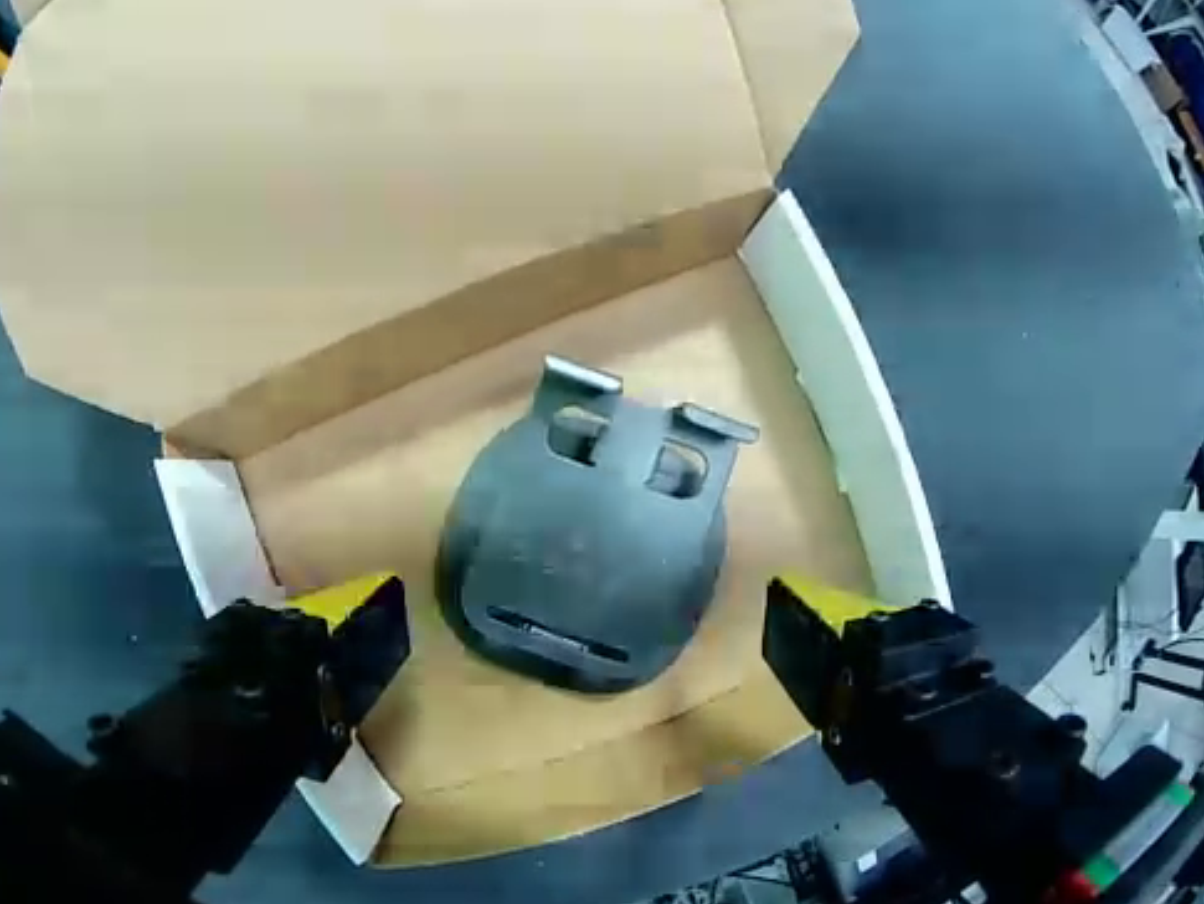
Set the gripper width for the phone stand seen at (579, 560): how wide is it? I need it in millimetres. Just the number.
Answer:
77
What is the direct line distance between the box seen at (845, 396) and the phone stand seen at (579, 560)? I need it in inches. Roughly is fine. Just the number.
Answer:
3
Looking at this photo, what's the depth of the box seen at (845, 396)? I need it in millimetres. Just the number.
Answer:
134
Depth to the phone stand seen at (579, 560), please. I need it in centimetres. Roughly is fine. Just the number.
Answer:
13
